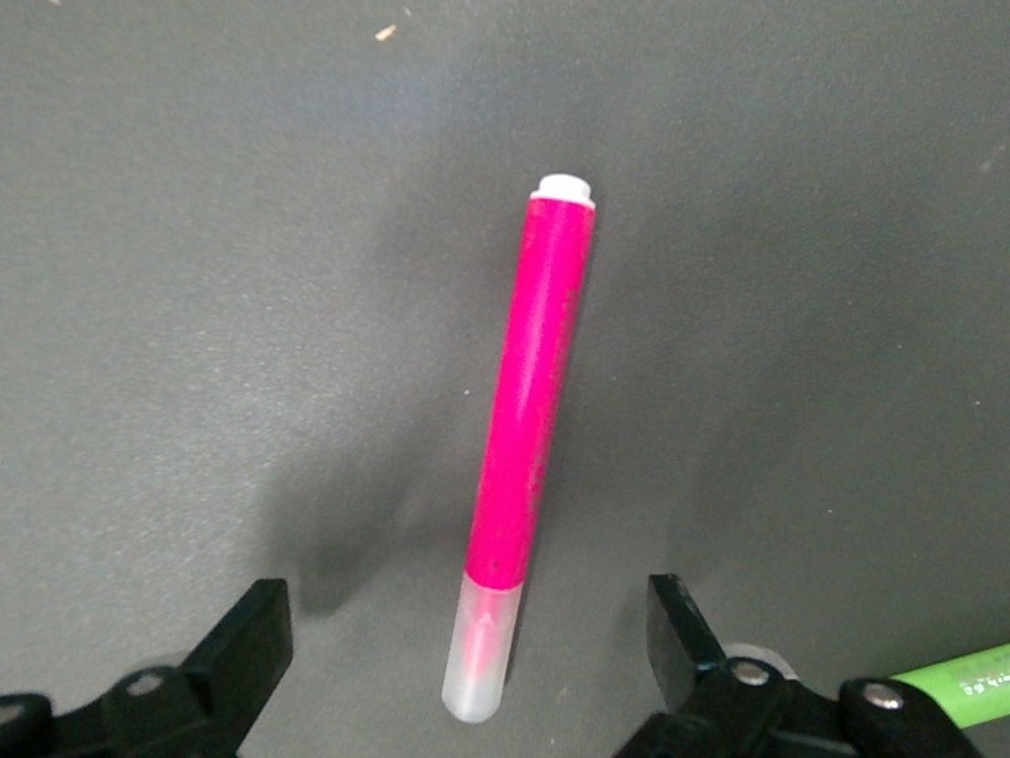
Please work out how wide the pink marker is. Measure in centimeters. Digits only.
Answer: 1.5
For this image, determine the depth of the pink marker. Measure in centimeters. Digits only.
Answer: 13.9
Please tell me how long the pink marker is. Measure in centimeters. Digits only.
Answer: 13.7
